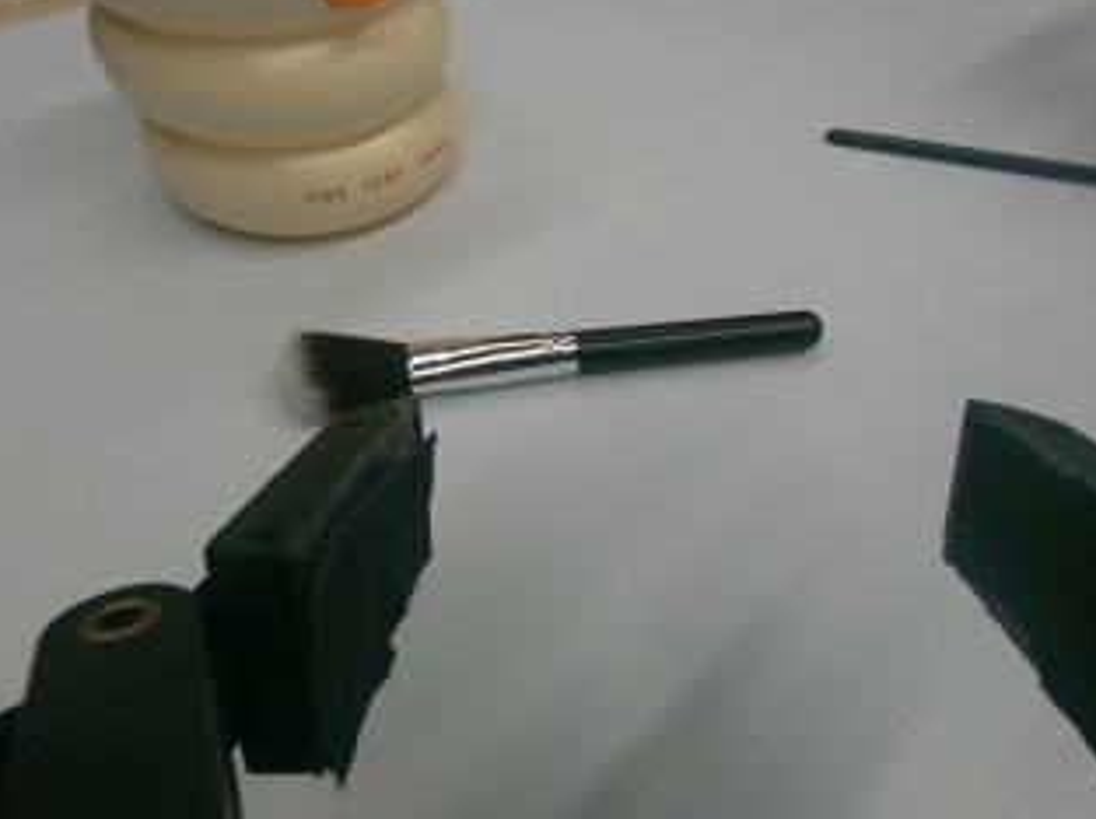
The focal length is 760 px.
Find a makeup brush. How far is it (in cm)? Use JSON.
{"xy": [348, 372], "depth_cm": 19.9}
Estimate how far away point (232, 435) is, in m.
0.199
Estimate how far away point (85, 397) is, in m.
0.203
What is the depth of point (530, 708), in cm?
16.1
